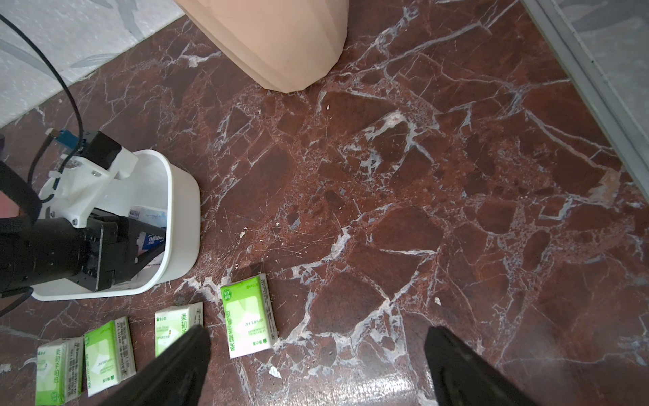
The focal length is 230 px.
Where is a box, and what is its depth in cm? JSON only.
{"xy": [246, 296], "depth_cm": 26.1}
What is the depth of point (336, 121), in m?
0.301
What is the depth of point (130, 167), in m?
0.263
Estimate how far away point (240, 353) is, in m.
0.252
